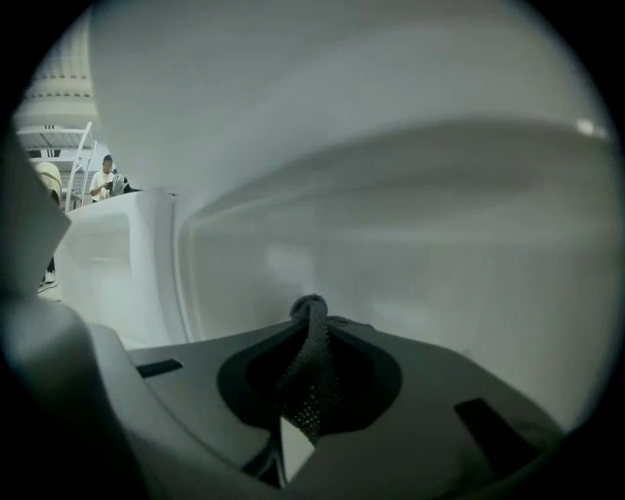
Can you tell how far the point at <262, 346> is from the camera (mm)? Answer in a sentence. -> Seen from the camera, the point at <262, 346> lies at a depth of 61 mm.
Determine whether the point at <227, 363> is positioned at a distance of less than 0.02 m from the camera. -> No.
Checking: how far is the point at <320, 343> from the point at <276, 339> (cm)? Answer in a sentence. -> The distance from the point at <320, 343> to the point at <276, 339> is 3.1 cm.
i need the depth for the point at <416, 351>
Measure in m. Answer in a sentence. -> The distance from the camera to the point at <416, 351> is 0.052 m.
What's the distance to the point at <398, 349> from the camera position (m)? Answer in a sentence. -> The z-distance from the camera to the point at <398, 349> is 0.055 m.
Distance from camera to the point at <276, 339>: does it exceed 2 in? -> Yes.
